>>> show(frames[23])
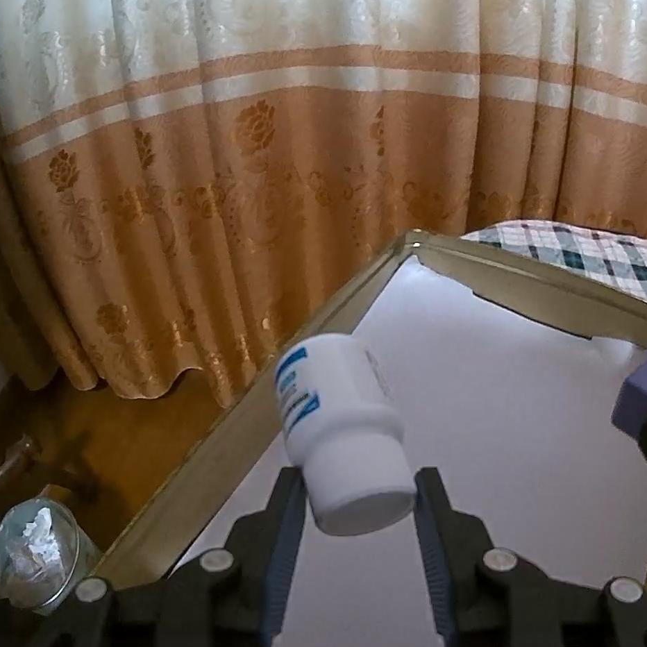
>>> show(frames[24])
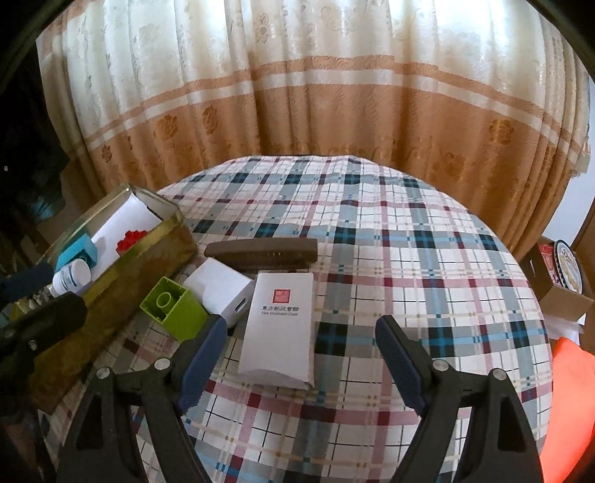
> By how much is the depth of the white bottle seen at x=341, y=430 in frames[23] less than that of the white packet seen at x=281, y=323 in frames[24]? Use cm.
2.3cm.
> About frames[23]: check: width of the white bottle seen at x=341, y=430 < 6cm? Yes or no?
Yes.
